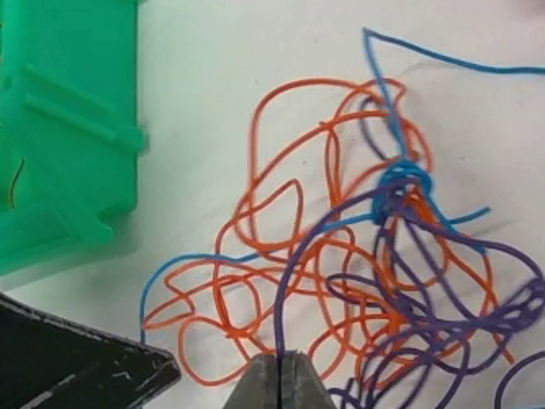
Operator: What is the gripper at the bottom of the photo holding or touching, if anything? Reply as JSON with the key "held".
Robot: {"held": "purple cord"}
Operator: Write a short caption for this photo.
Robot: Gripper untangling colourful cords
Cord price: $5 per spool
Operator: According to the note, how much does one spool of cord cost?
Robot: $5
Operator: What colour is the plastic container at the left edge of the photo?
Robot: Green
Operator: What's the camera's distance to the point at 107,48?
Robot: 0.359 metres
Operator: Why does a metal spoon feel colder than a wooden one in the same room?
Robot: Metal conducts heat away from your hand faster than wood does.
